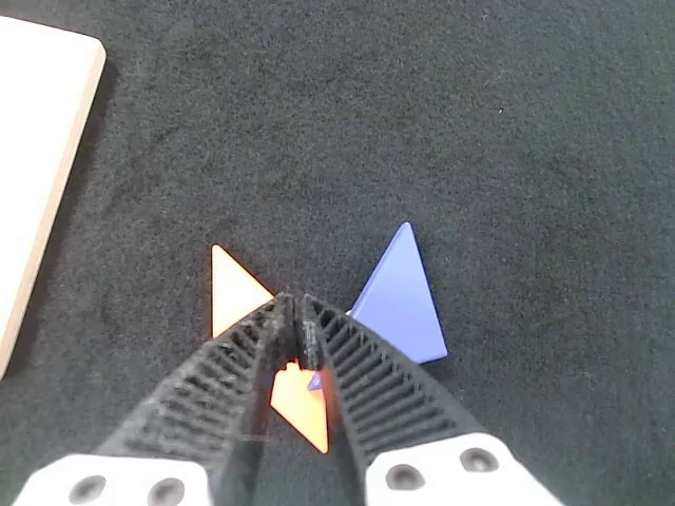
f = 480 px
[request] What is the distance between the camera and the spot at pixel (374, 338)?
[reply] About 11.2 centimeters.
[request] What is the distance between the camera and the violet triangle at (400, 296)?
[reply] About 16.0 centimeters.
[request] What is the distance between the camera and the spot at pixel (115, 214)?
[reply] About 16.8 centimeters.
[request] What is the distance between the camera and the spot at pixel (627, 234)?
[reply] About 20.0 centimeters.
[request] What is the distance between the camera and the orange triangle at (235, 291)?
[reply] About 16.3 centimeters.
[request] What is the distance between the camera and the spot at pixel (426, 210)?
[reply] About 18.8 centimeters.
